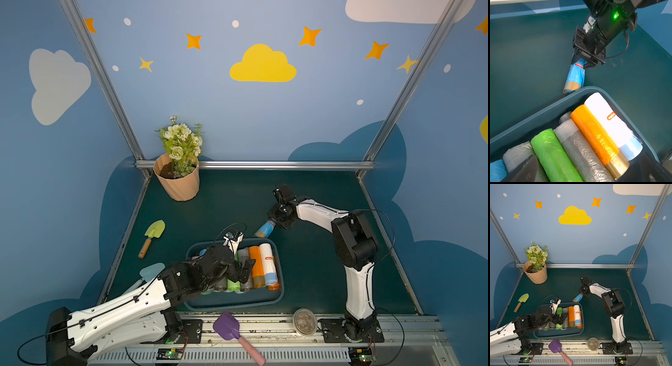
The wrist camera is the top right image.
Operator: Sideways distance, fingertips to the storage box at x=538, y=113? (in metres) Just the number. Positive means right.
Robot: -0.099
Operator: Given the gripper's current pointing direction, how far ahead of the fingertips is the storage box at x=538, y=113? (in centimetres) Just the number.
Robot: 11.0
